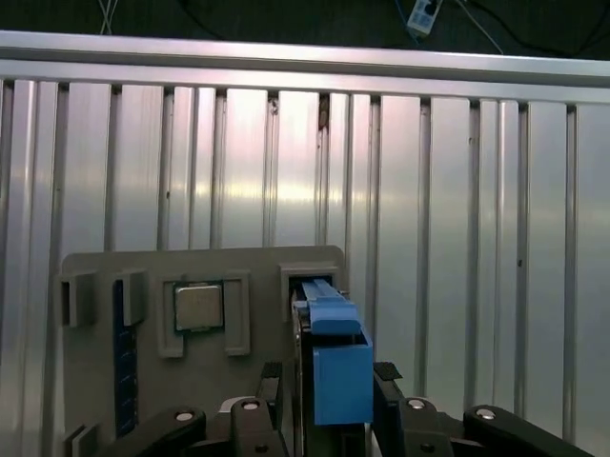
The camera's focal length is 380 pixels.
Estimate how far from the lens the disk at pixel (340, 382) is. Roughly is fine. Spell it out.
Answer:
thirteen centimetres
The spot at pixel (273, 293) is how far from the camera? Roughly is fine. Spell it out.
Answer:
twenty-eight centimetres
what depth is the spot at pixel (304, 414) at
Roughly is fine. Spell it out.
Answer:
thirteen centimetres
Could you tell me how far apart the disk at pixel (340, 382) and the spot at pixel (99, 225) really are? Roughly is fine. Spell it out.
Answer:
twenty-three centimetres
How far is the spot at pixel (437, 331) from where the picture was taken? Roughly is fine. Spell it out.
Answer:
twenty-nine centimetres
How far back from the lens is the spot at pixel (522, 167)? Roughly is fine. Spell it out.
Answer:
thirty centimetres
Is the spot at pixel (99, 225) less than 20 centimetres from the camera?
Answer:
no
